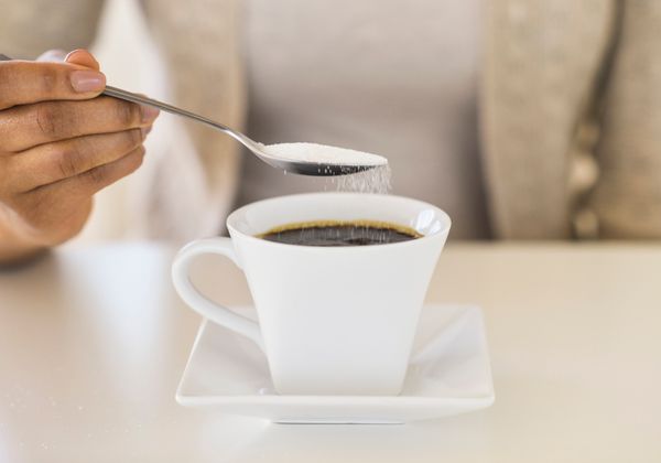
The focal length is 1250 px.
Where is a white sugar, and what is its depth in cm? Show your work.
Location: (324, 154)
Edge pixels: (263, 148), (387, 161)
Size in pixels = √((387 − 263)² + (161 − 148)²) = 125 px
Physical size ≈ 4.9 cm
Depth = focal length × physical size ÷ size in pixels = 1250 × 4.9 ÷ 125 = 49.0 cm
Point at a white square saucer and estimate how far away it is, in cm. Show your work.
Location: (421, 395)
Edge pixels: (179, 386), (489, 368)
Size in pixels = √((489 − 179)² + (386 − 368)²) = 311 px
Physical size ≈ 12.1 cm
Depth = focal length × physical size ÷ size in pixels = 1250 × 12.1 ÷ 311 = 48.6 cm
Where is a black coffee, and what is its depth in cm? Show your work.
Location: (340, 233)
Edge pixels: (258, 235), (420, 234)
Size in pixels = √((420 − 258)² + (235 − 234)²) = 162 px
Physical size ≈ 6.4 cm
Depth = focal length × physical size ÷ size in pixels = 1250 × 6.4 ÷ 162 = 49.4 cm
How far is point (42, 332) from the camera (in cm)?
56.7
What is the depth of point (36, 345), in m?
0.552
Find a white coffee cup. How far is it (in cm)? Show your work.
Location: (326, 292)
Edge pixels: (172, 277), (423, 299)
Size in pixels = √((423 − 172)² + (299 − 277)²) = 252 px
Physical size ≈ 9.5 cm
Depth = focal length × physical size ÷ size in pixels = 1250 × 9.5 ÷ 252 = 47.1 cm
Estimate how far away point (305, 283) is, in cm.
45.3
